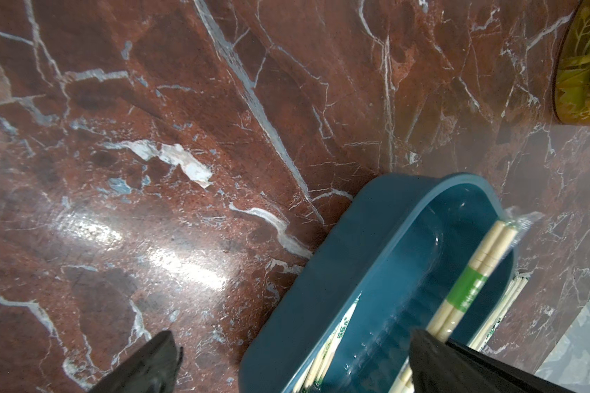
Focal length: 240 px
Which way to the green label at (471,280) from the tool tip, left or right? Tell me briefly.
Easy: right.
Along the approach direction, how far must the gripper still advance to reach the green label at (471,280) (centimeters)? Tell me briefly.
About 4.1 cm, forward only.
